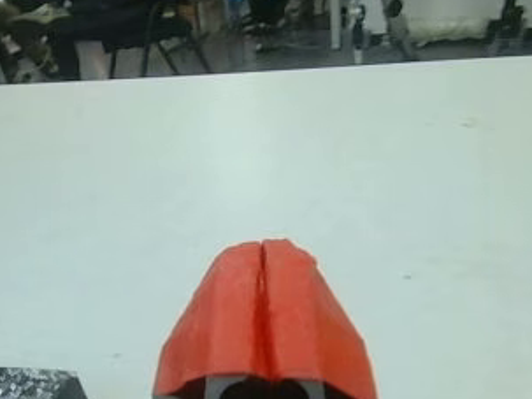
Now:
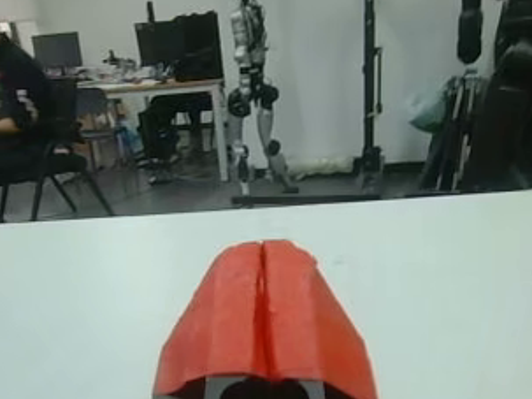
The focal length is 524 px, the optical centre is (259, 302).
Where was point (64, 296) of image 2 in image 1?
[171, 149]
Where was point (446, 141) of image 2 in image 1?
out of view
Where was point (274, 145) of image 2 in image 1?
[396, 4]
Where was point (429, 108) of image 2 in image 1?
out of view
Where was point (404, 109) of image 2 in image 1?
out of view
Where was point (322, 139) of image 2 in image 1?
out of view
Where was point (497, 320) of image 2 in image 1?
out of view
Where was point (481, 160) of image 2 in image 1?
out of view
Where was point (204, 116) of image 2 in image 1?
out of view
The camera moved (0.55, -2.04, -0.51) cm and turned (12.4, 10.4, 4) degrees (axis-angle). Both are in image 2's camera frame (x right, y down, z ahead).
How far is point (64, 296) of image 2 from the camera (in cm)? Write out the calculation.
Match in image 1: (171, 149)
Lens distortion: small
Without the rotation = (171, 149) rotated by (-12.4, -10.4, -4) degrees = (67, 272)
Disparity in y = 272 - 296 = -24 px
Pixels from centre = 272 - 302 = -30 px
Depth = (focal length * move down - pixels from centre * move ahead) / disparity = (524 * (-2.04) - (-30) * (-0.51)) / (-24) = (-1068.96 - 15.3) / (-24) = -1084.26 / (-24) = 45.2 cm
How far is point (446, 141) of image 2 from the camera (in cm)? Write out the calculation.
Match in image 1: out of view, so can't triangulate
Depth by eye ~ 237.5 cm
